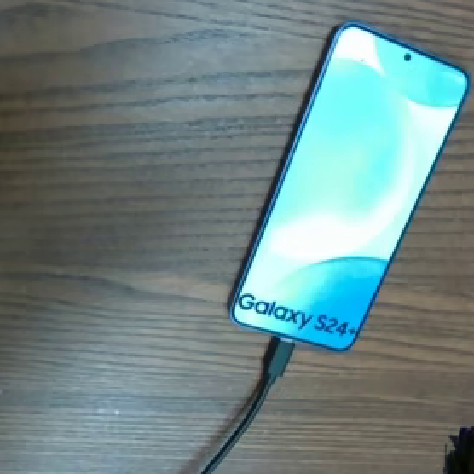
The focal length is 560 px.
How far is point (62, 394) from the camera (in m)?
0.308
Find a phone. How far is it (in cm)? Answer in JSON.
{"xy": [387, 96], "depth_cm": 27.4}
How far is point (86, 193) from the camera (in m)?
0.276
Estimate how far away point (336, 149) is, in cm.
27.9
